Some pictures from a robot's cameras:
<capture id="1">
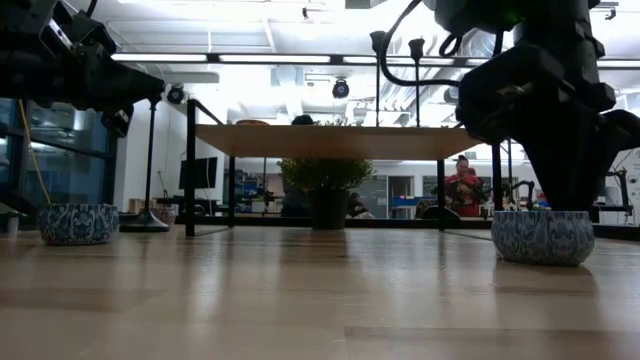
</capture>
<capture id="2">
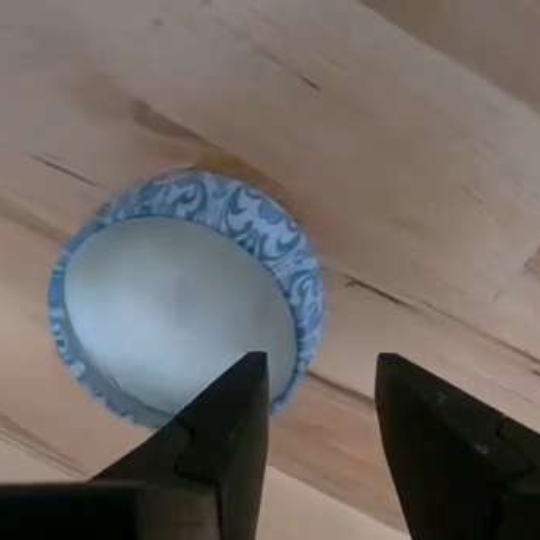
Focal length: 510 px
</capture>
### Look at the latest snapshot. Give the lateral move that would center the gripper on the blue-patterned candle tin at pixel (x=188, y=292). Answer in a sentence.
That's 32 millimetres left.

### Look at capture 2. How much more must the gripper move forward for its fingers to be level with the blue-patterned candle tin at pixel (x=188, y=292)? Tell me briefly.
Around 12 millimetres to go.

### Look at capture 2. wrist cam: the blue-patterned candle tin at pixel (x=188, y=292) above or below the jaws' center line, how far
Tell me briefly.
A correction of 14 millimetres up.

